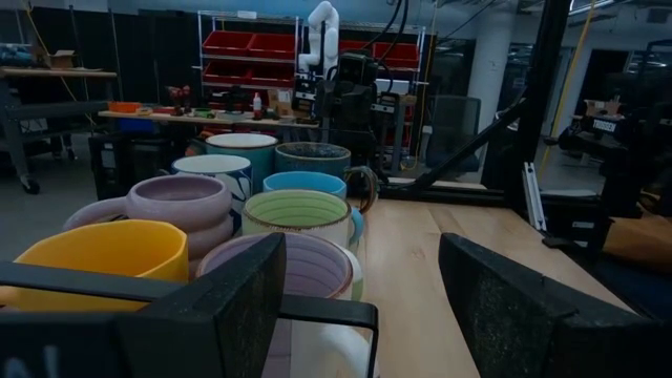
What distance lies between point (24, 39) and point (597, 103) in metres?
6.919

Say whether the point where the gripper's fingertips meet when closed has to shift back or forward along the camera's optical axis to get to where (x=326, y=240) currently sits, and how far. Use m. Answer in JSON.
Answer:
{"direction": "forward", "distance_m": 0.123}

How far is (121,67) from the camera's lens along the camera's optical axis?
3936 mm

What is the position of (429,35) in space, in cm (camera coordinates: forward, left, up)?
(427.2, -115.4, 199.0)

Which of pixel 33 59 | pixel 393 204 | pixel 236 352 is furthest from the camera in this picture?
pixel 33 59

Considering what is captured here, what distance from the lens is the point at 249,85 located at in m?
4.211

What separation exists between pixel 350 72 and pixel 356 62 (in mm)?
21

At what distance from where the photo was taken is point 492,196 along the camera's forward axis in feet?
2.682

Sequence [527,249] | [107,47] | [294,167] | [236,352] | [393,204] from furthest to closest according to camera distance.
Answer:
[107,47]
[393,204]
[527,249]
[294,167]
[236,352]

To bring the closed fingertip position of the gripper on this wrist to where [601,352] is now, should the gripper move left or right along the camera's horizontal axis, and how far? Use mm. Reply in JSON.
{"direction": "right", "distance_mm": 29}

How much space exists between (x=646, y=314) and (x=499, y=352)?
493mm

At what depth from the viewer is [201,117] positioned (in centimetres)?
319.4

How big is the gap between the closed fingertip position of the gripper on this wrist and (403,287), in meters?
0.345

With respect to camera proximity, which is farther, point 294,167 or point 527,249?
point 527,249

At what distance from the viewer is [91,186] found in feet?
11.707

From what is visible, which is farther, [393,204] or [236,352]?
[393,204]

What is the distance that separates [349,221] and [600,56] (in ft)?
19.022

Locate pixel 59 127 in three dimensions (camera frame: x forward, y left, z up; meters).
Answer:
(3.664, 3.043, 0.710)

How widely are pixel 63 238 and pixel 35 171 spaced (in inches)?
194.97

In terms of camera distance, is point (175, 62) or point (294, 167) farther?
point (175, 62)

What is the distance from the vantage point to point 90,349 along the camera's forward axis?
3.5 cm

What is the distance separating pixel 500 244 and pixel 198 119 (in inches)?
119.15

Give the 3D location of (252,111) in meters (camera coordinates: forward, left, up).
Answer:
(3.507, 0.889, 0.835)

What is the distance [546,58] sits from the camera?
26.35 inches

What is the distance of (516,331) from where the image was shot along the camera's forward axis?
0.229ft

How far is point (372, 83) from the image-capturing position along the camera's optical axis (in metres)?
0.591

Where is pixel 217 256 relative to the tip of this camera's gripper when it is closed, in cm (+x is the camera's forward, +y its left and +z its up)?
(9.3, 8.2, -1.9)
